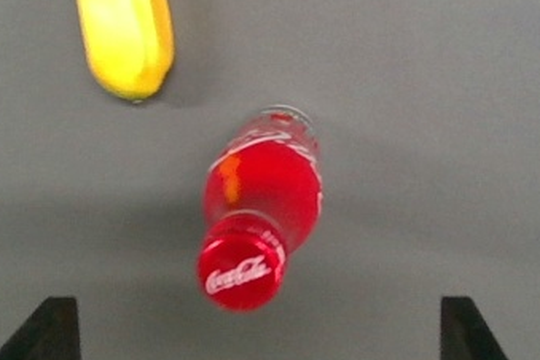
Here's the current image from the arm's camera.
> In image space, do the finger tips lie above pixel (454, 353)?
yes
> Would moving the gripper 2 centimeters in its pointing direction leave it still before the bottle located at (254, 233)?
yes
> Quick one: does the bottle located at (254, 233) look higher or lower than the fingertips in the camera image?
higher
